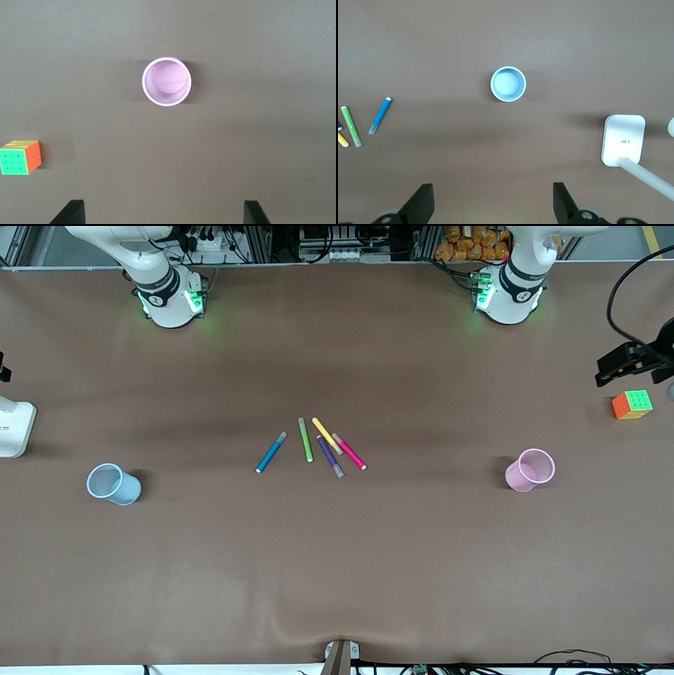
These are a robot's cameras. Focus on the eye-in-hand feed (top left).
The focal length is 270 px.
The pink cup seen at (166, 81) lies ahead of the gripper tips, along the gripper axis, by 43.3 centimetres.
